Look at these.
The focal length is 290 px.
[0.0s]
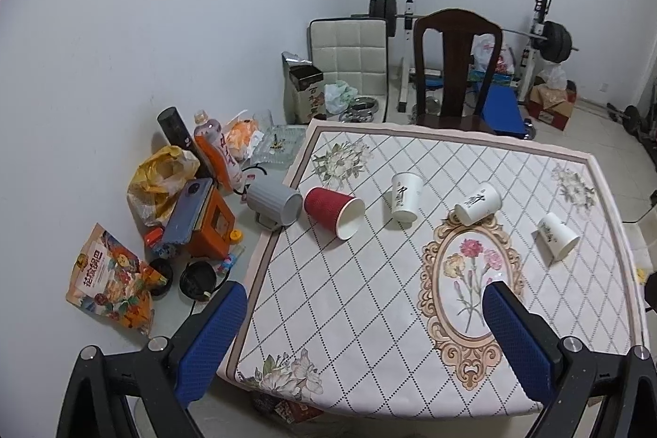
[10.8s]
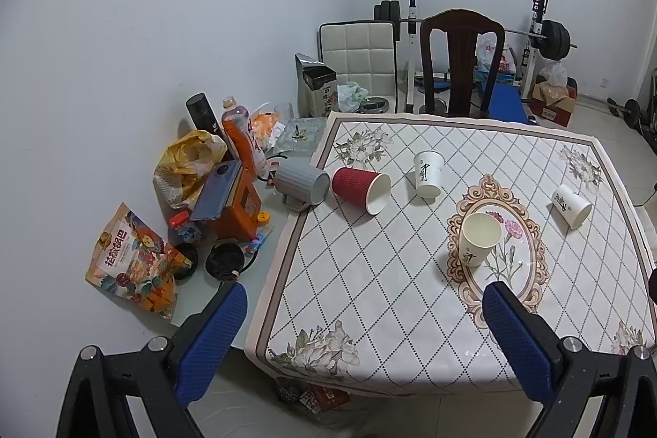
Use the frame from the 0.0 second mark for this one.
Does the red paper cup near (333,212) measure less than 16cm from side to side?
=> yes
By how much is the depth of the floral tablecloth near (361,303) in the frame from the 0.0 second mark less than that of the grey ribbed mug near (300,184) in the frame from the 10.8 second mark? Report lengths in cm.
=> 9.6cm
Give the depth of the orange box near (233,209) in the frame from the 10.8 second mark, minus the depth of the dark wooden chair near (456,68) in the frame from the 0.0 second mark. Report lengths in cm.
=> -67.0cm
